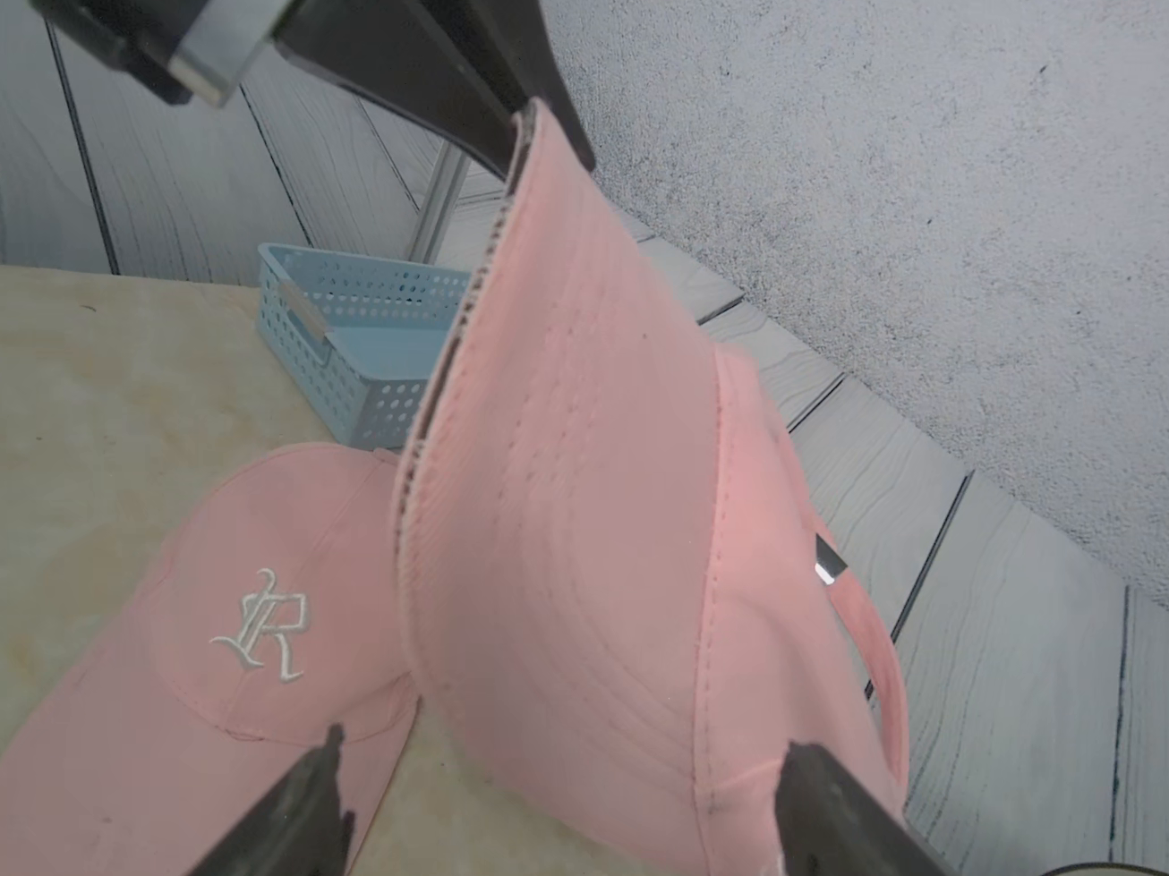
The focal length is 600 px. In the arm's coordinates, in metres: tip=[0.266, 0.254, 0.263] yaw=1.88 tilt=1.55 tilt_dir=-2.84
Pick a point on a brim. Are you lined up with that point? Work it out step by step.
Brim: at (117, 790)
Spot straight below the gripper: below the image
Offset right in the image: about -0.104 m
Offset up in the image: about 0.101 m
Image right, in the arm's axes = (cos(yaw), sin(yaw)) = (cos(1.88), sin(1.88)) = (-0.304, 0.953)
Image up, in the arm's axes = (-sin(yaw), cos(yaw)) = (-0.953, -0.304)
Move = offset right * image right + offset up * image up = -0.104 * (-0.304, 0.953) + 0.101 * (-0.953, -0.304) = (-0.065, -0.130) m
New position = tip + move = (0.266, 0.254) + (-0.065, -0.130) = (0.201, 0.124) m
Distance to move = sqrt((-0.065)^2 + (-0.130)^2) = 0.145 m
Lined up (within 0.02 m)? 0.145 >= 0.02, so no
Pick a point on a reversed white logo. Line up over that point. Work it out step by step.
Reversed white logo: at (260, 604)
Spot straight below the gripper: below the image
Offset right in the image: about -0.081 m
Offset up in the image: about 0.160 m
Image right, in the arm's axes = (cos(yaw), sin(yaw)) = (cos(1.88), sin(1.88)) = (-0.304, 0.953)
Image up, in the arm's axes = (-sin(yaw), cos(yaw)) = (-0.953, -0.304)
Move = offset right * image right + offset up * image up = -0.081 * (-0.304, 0.953) + 0.160 * (-0.953, -0.304) = (-0.128, -0.126) m
New position = tip + move = (0.266, 0.254) + (-0.128, -0.126) = (0.138, 0.128) m
Distance to move = sqrt((-0.128)^2 + (-0.126)^2) = 0.180 m
Lined up to begin with (within 0.02 m)? 0.180 >= 0.02, so no
